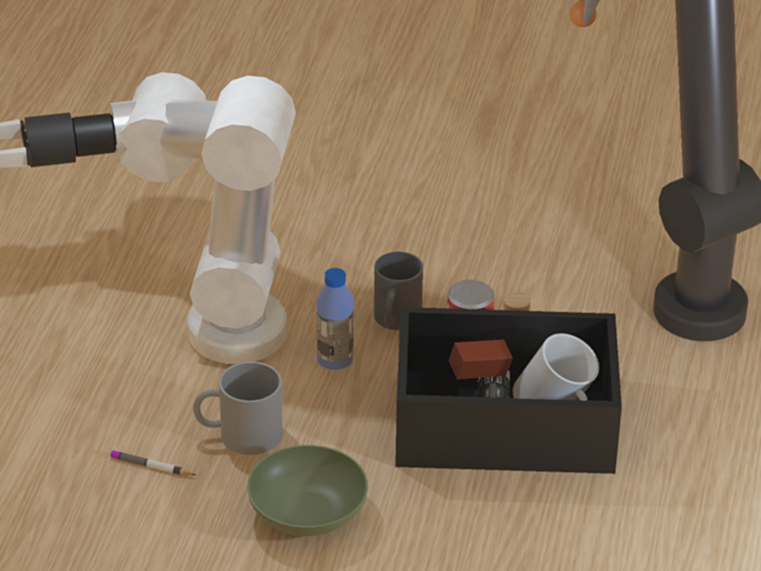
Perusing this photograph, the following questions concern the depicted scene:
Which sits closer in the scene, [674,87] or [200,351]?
[200,351]

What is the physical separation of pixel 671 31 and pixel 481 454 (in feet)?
3.869

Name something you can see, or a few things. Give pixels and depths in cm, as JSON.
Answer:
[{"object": "block", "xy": [480, 359], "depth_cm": 335.5}, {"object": "mug", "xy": [246, 408], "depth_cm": 330.3}]

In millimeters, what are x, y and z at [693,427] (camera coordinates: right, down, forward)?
(435, 198, 3411)

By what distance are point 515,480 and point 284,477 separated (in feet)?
1.029

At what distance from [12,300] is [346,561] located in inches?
28.90

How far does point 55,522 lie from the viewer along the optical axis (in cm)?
324.6

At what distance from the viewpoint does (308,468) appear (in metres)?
3.308

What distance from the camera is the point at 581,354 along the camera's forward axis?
11.092ft

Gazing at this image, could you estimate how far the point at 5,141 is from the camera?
3937 mm

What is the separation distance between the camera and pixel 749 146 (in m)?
3.952

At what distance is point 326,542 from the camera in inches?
126.90

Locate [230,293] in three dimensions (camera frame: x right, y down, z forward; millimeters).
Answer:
(-211, 12, 3438)

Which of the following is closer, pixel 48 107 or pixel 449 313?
pixel 449 313

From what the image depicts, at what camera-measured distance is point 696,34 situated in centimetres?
332.5

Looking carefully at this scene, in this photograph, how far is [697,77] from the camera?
11.010ft

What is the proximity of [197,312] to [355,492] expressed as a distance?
0.429m
